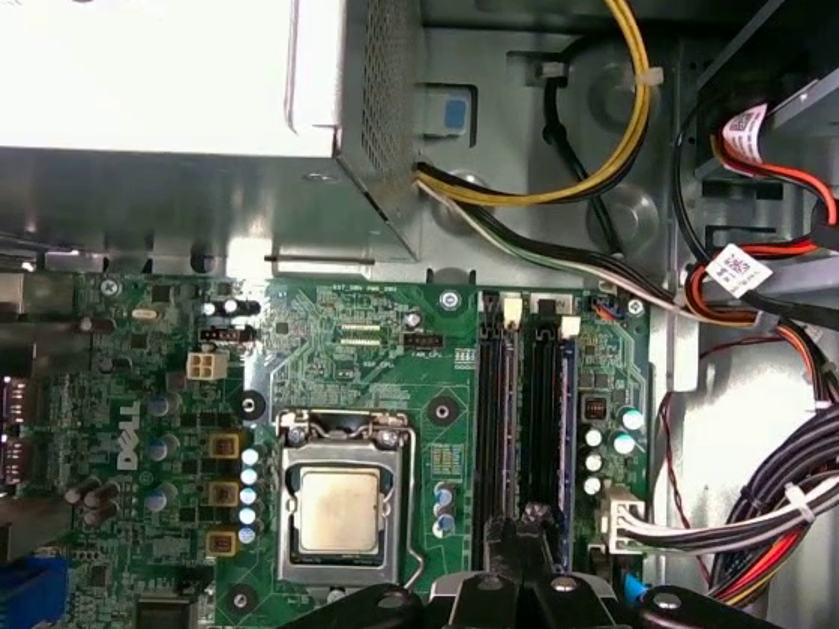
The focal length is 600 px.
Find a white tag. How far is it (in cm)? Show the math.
Position in the image: (736, 270)
Endpoints: (719, 255), (755, 286)
Size in the image = sqrt((755 - 719)^2 + (286 - 255)^2) = 48 px
Actual size ≈ 1.3 cm
Depth = focal length * actual size / size in the image = 600 * 1.3 / 48 = 16.2 cm
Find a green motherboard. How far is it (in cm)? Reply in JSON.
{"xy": [218, 383], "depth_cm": 23.1}
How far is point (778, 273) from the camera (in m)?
0.160
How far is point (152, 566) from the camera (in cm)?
22.7
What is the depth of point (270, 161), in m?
0.095
